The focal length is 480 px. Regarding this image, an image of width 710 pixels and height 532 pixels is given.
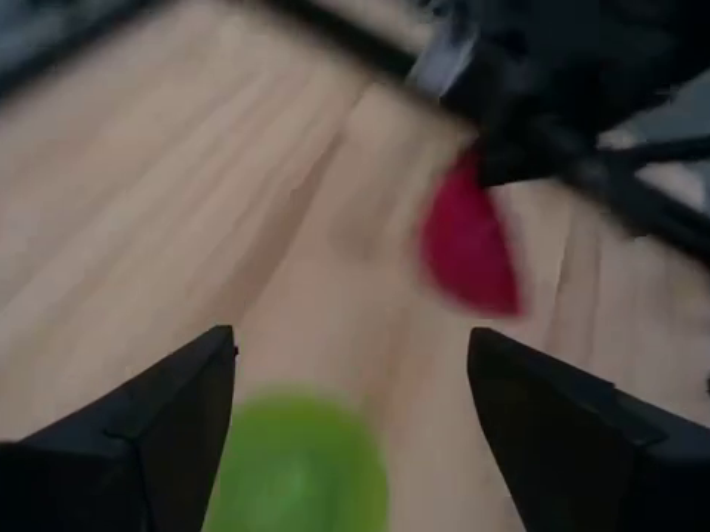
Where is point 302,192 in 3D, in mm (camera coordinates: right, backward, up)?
(-50, -452, 69)

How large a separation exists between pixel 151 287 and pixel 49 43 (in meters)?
0.273

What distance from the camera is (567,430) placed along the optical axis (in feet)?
0.243

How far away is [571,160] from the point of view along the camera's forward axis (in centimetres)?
28.2

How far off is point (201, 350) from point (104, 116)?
1.363ft

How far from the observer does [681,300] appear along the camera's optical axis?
1.852 ft

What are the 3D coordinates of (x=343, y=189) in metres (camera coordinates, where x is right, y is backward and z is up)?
(-0.012, -0.473, 0.075)

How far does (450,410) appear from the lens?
382mm

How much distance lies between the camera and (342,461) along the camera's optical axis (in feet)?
1.070

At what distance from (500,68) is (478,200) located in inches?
3.28

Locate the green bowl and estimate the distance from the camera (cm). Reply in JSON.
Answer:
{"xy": [292, 466], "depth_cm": 31.4}

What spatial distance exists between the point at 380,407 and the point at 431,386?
0.049 metres

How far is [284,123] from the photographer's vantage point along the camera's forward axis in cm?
49.6

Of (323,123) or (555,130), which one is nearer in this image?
(555,130)

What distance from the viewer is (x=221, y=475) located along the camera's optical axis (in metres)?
0.295

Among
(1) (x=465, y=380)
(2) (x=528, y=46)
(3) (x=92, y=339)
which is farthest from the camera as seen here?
(1) (x=465, y=380)

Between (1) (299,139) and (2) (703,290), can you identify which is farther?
(2) (703,290)

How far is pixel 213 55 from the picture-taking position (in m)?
0.516
